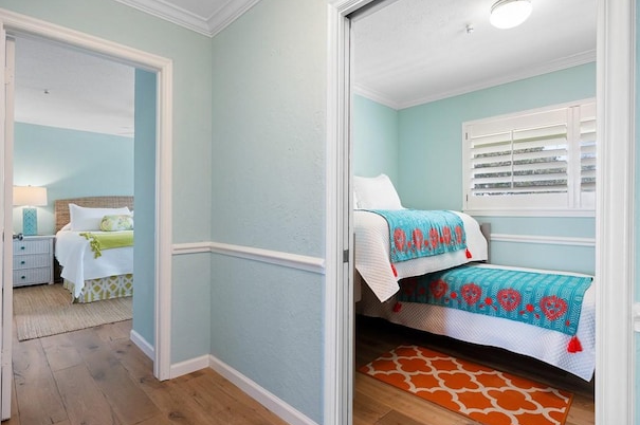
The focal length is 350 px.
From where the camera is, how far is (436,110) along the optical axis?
4079 millimetres

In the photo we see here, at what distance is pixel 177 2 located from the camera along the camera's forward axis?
86.2 inches

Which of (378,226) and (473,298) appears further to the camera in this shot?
(473,298)

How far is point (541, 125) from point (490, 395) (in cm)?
254

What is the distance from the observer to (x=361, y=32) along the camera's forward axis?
106 inches

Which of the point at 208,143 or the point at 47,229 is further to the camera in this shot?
the point at 47,229

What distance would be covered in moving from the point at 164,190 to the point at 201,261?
56 centimetres

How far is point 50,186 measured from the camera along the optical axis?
219 inches

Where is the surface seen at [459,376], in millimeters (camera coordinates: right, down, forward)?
(950, 1122, 2376)

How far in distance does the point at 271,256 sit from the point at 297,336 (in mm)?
456

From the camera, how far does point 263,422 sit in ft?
6.02

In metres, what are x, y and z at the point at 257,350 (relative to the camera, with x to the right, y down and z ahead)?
(-0.37, 0.83, 2.06)

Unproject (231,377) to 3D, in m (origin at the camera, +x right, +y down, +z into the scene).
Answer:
(-0.58, 1.08, 2.25)

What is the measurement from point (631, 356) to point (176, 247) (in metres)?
2.26

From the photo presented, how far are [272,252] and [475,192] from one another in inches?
106

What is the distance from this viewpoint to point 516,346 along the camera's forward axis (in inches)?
95.3

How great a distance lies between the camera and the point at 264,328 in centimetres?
201

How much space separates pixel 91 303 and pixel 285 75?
375cm

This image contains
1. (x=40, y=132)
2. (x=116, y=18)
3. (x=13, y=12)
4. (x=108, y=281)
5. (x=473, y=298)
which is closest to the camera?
(x=13, y=12)

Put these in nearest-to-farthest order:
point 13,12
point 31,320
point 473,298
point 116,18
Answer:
point 13,12 < point 116,18 < point 473,298 < point 31,320

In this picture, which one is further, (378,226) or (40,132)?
(40,132)

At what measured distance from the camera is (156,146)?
2.36 metres

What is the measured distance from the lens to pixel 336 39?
163cm
